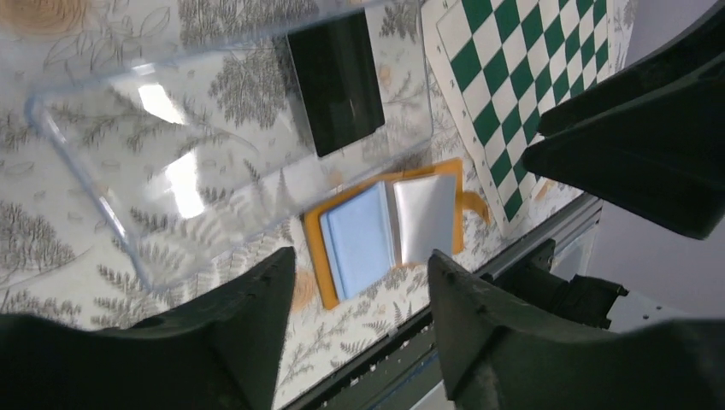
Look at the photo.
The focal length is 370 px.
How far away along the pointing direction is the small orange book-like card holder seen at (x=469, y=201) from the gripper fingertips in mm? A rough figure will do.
~199 mm
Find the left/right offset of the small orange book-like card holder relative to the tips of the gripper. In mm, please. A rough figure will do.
right by 124 mm
